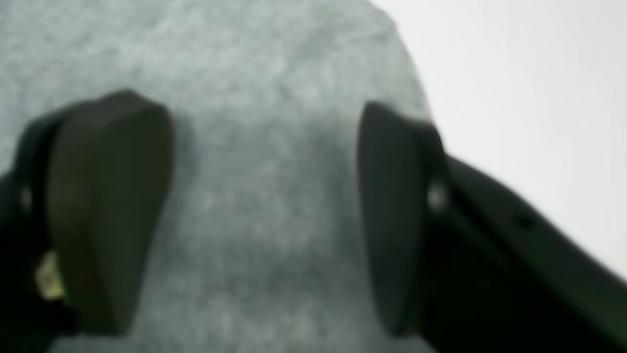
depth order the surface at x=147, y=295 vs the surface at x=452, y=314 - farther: The surface at x=147, y=295.
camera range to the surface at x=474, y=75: 6.4 inches.
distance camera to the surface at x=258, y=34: 5.9 inches.
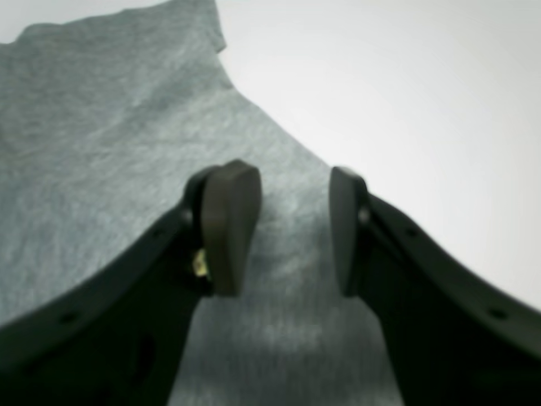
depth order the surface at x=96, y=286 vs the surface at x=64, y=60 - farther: The surface at x=64, y=60.
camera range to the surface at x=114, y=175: 6.0 inches.
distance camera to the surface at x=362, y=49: 6.8 inches.
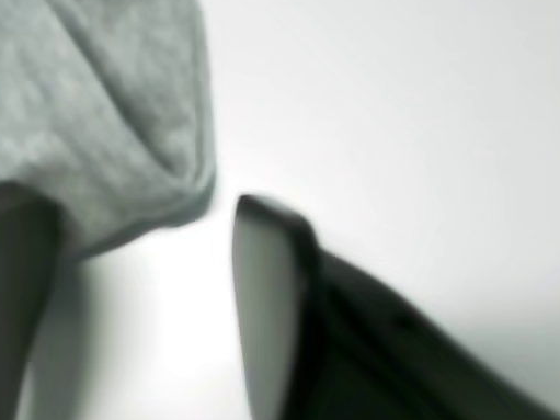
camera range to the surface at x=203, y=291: 4.3 inches.
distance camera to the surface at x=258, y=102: 4.5 inches.
